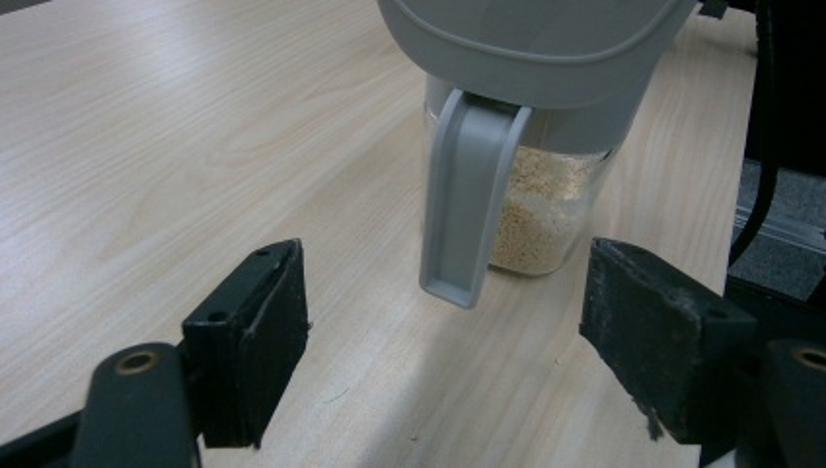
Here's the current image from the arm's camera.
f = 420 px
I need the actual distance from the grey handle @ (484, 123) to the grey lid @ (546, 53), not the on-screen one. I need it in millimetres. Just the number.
24
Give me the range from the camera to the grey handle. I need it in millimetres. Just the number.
115
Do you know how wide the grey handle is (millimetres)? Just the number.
21
